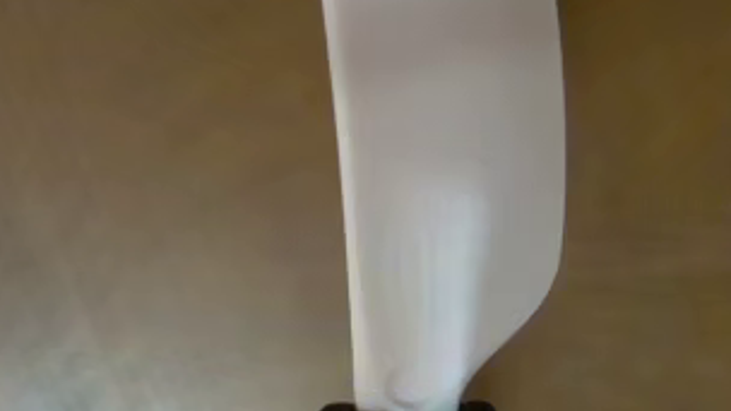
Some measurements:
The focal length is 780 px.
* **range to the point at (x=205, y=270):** 13.3 cm.
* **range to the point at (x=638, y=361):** 14.8 cm.
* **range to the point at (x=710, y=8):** 12.3 cm.
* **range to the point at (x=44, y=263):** 13.0 cm.
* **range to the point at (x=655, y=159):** 13.3 cm.
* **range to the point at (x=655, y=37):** 12.4 cm.
